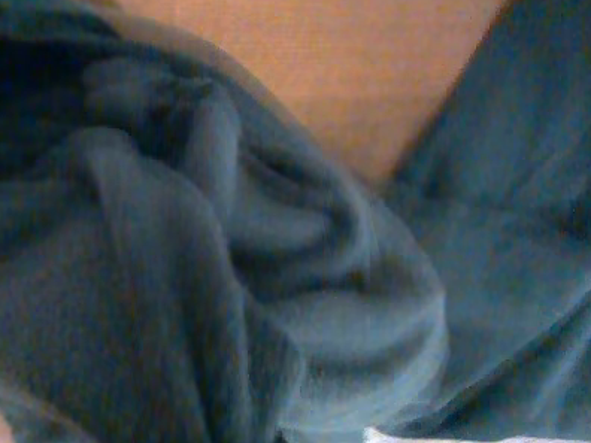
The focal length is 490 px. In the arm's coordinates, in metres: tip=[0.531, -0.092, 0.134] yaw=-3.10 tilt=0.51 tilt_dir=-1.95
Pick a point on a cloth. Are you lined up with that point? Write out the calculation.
Cloth: pixel (105, 239)
Where the gripper would land: (160, 311)
Offset right in the picture ≈ -0.024 m
Offset up in the picture ≈ 0.034 m
Picture right, in the arm's axes = (cos(yaw), sin(yaw)) = (cos(-3.10), sin(-3.10)) = (-0.999, -0.042)
Picture up, in the arm's axes = (-sin(yaw), cos(yaw)) = (0.042, -0.999)
Move = offset right * picture right + offset up * picture up = -0.024 * (-0.999, -0.042) + 0.034 * (0.042, -0.999) = (0.025, -0.033) m
New position = tip + move = (0.531, -0.092) + (0.025, -0.033) = (0.556, -0.125) m
Distance to move = sqrt(0.025^2 + (-0.033)^2) = 0.041 m
Lined up (within 0.02 m)? 0.041 >= 0.02, so no
